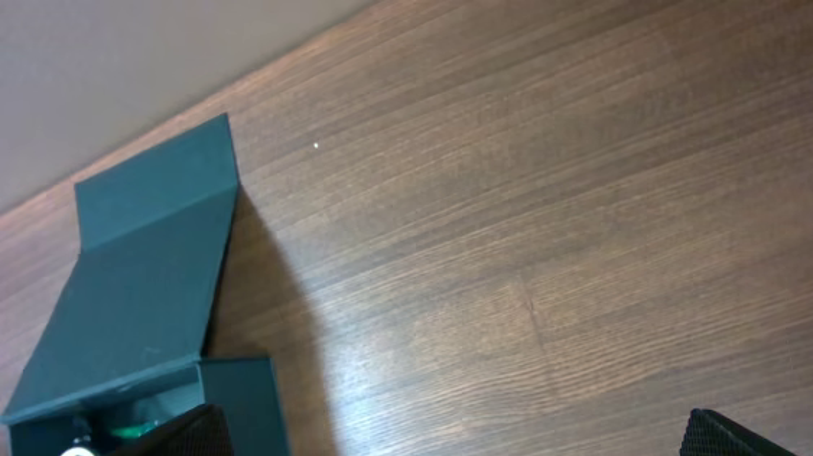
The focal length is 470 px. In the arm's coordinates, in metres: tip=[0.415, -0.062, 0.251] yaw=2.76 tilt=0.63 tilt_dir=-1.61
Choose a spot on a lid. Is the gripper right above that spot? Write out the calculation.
Lid: pixel (123, 334)
Going straight down, the gripper lands at: (543, 361)
Offset right in the image ≈ -0.333 m
Offset up in the image ≈ 0.016 m
Image right, in the arm's axes = (cos(yaw), sin(yaw)) = (cos(2.76), sin(2.76)) = (-0.928, 0.372)
Image up, in the arm's axes = (-sin(yaw), cos(yaw)) = (-0.372, -0.928)
Move = offset right * image right + offset up * image up = -0.333 * (-0.928, 0.372) + 0.016 * (-0.372, -0.928) = (0.303, -0.139) m
Goal = tip + move = (0.415, -0.062) + (0.303, -0.139) = (0.718, -0.201) m
Length of the move = sqrt(0.303^2 + (-0.139)^2) = 0.333 m
Lined up (within 0.02 m)? 0.333 >= 0.02, so no
